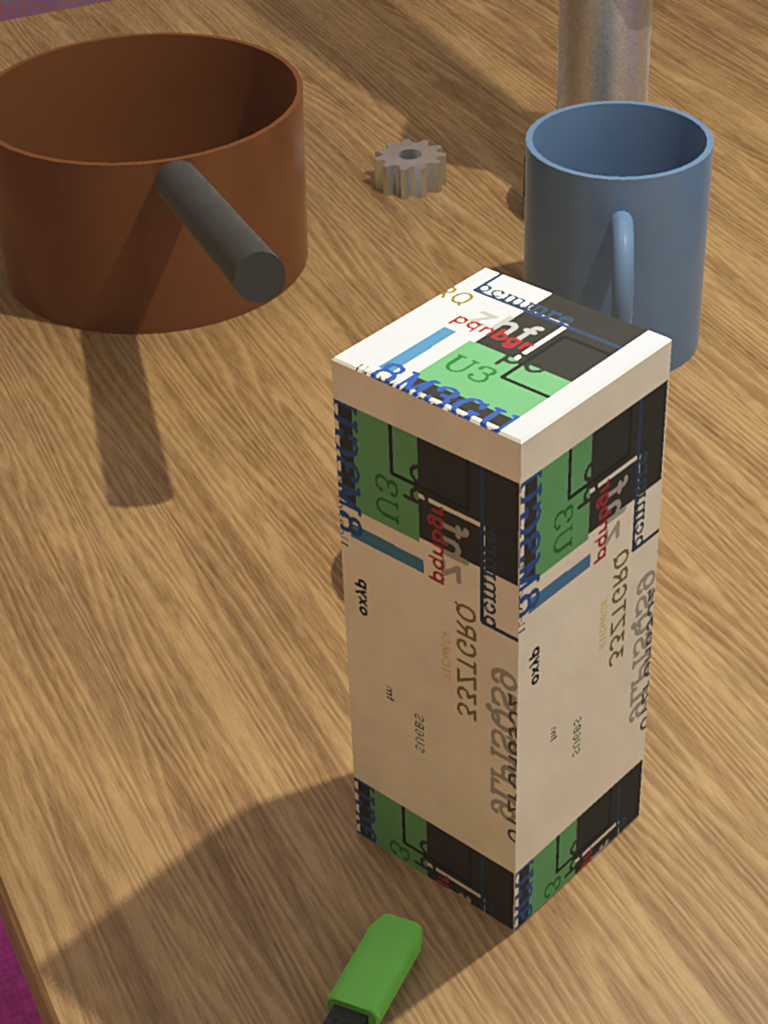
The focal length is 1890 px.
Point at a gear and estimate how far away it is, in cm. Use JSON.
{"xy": [410, 169], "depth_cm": 107.3}
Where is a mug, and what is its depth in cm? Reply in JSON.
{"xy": [621, 221], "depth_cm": 84.6}
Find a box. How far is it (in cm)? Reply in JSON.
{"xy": [499, 583], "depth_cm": 55.1}
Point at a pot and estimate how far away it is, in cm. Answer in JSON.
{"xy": [122, 215], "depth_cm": 92.2}
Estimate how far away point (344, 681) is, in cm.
73.8
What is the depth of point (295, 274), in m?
1.002
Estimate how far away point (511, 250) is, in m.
1.025
